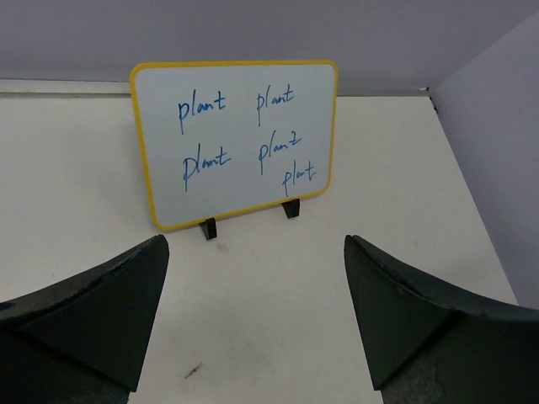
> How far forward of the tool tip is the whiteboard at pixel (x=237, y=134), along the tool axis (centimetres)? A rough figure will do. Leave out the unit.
28
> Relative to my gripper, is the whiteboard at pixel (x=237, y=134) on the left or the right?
left
